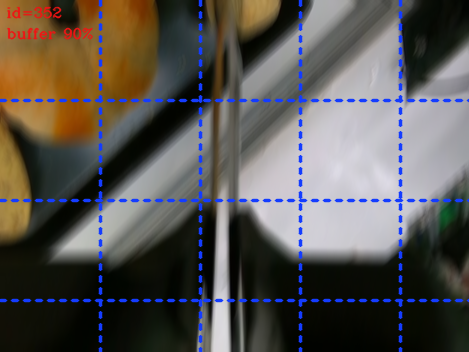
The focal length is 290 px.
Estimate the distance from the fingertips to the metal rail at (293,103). 18.6 centimetres.
